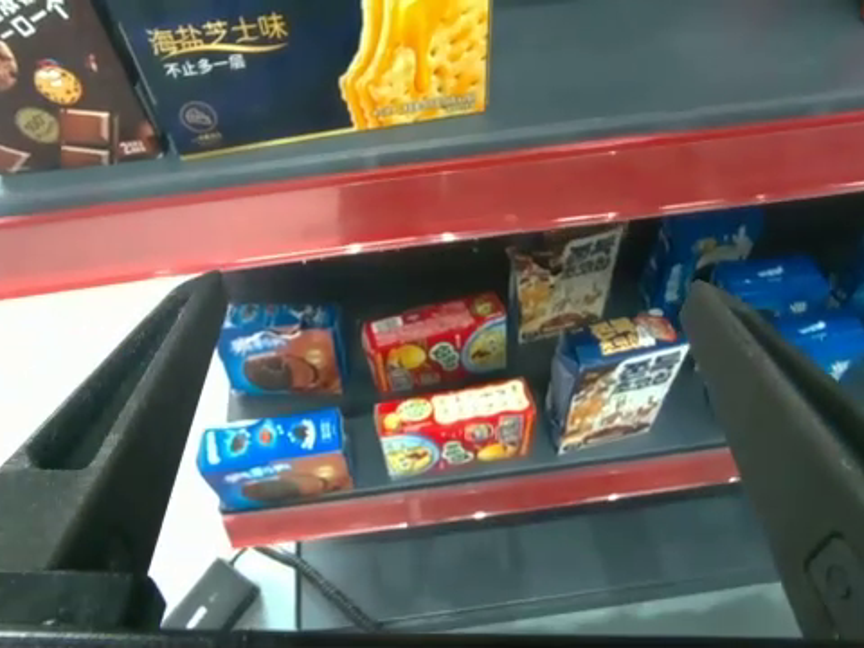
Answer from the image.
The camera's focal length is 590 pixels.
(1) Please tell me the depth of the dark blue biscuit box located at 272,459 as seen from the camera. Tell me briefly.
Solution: About 53.4 centimeters from the camera.
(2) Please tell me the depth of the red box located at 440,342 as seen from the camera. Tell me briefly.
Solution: About 62.1 centimeters from the camera.
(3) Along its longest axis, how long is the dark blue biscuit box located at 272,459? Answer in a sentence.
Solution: It's 13.4 centimeters long.
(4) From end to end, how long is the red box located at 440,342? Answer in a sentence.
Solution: My estimate is 15.0 centimeters.
